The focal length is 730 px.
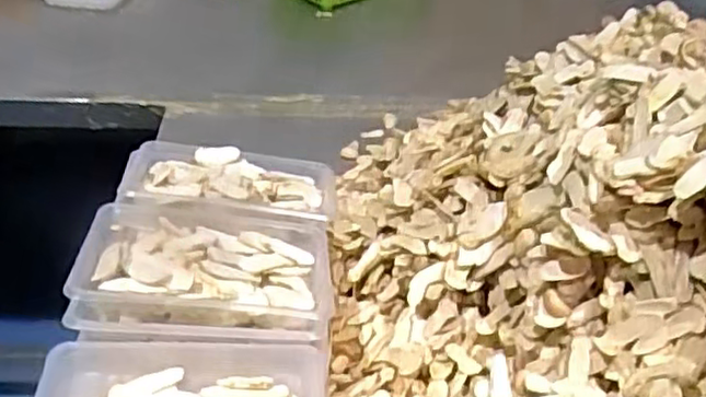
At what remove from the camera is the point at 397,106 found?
3.808ft

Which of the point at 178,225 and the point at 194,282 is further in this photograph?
the point at 178,225

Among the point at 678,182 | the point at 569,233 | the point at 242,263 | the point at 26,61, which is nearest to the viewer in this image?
the point at 678,182

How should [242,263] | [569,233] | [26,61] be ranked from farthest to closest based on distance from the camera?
[26,61] → [242,263] → [569,233]

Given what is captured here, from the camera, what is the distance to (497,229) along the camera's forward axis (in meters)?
0.65

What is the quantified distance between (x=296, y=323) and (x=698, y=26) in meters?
0.46

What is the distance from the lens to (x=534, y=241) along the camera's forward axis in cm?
62.1

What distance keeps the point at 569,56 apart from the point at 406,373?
13.52 inches

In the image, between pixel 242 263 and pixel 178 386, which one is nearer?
pixel 178 386

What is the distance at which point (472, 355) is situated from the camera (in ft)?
2.07

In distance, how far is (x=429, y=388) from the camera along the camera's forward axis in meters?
0.62

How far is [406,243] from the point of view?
70.9 centimetres

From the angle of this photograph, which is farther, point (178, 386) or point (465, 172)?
point (465, 172)

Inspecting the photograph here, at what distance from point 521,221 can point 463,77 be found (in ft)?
3.47

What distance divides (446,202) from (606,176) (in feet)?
0.66

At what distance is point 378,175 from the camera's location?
91.4 cm

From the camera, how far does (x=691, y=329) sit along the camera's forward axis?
1.728 ft

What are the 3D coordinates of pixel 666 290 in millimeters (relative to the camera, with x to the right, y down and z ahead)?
(230, 67, 549)

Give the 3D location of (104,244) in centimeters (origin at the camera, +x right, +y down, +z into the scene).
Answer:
(-21.8, 4.0, 63.9)

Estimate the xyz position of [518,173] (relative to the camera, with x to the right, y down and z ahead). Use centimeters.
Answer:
(14.5, -2.2, 65.2)

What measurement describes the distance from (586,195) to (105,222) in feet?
1.35

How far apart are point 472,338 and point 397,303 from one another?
0.337 feet

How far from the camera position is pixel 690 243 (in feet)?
1.78
